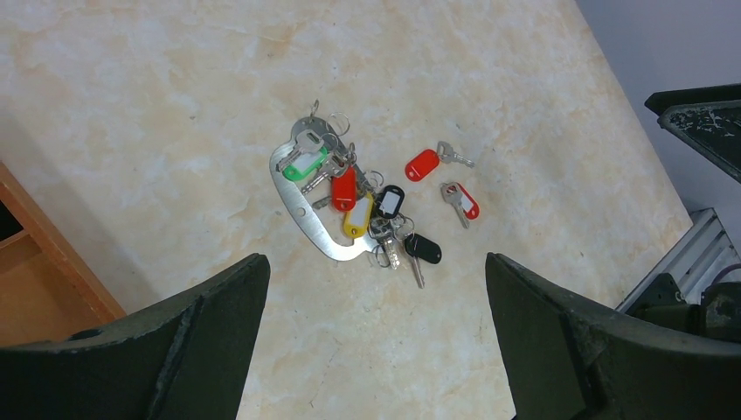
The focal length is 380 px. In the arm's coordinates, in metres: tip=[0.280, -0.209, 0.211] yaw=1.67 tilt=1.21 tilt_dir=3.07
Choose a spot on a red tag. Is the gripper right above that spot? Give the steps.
Red tag: pixel (425, 162)
Spot straight below the gripper: (282, 296)
Offset right in the picture ≈ 0.143 m
Offset up in the picture ≈ 0.148 m
Picture right, in the arm's axes = (cos(yaw), sin(yaw)) = (cos(1.67), sin(1.67)) = (-0.099, 0.995)
Picture up, in the arm's axes = (-sin(yaw), cos(yaw)) = (-0.995, -0.099)
Move = offset right × picture right + offset up × picture up = 0.143 × (-0.099, 0.995) + 0.148 × (-0.995, -0.099) = (-0.161, 0.128) m
New position = tip + move = (0.280, -0.209) + (-0.161, 0.128) = (0.119, -0.081) m
Length of the move = √((-0.161)² + 0.128²) = 0.206 m
Lined up (within 0.02 m)? 0.206 ≥ 0.02, so no
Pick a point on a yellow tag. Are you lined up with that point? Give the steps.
Yellow tag: pixel (358, 214)
Spot straight below the gripper: (282, 296)
Offset right in the picture ≈ 0.064 m
Offset up in the picture ≈ 0.077 m
Picture right, in the arm's axes = (cos(yaw), sin(yaw)) = (cos(1.67), sin(1.67)) = (-0.099, 0.995)
Picture up, in the arm's axes = (-sin(yaw), cos(yaw)) = (-0.995, -0.099)
Move = offset right × picture right + offset up × picture up = 0.064 × (-0.099, 0.995) + 0.077 × (-0.995, -0.099) = (-0.083, 0.056) m
New position = tip + move = (0.280, -0.209) + (-0.083, 0.056) = (0.197, -0.153) m
Length of the move = √((-0.083)² + 0.056²) = 0.100 m
Lined up (within 0.02 m)? 0.100 ≥ 0.02, so no
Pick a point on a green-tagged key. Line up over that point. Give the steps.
Green-tagged key: pixel (309, 161)
Spot straight below the gripper: (282, 296)
Offset right in the picture ≈ 0.014 m
Offset up in the picture ≈ 0.124 m
Picture right, in the arm's axes = (cos(yaw), sin(yaw)) = (cos(1.67), sin(1.67)) = (-0.099, 0.995)
Picture up, in the arm's axes = (-sin(yaw), cos(yaw)) = (-0.995, -0.099)
Move = offset right × picture right + offset up × picture up = 0.014 × (-0.099, 0.995) + 0.124 × (-0.995, -0.099) = (-0.125, 0.002) m
New position = tip + move = (0.280, -0.209) + (-0.125, 0.002) = (0.155, -0.207) m
Length of the move = √((-0.125)² + 0.002²) = 0.125 m
Lined up to begin with (within 0.02 m)? 0.125 ≥ 0.02, so no
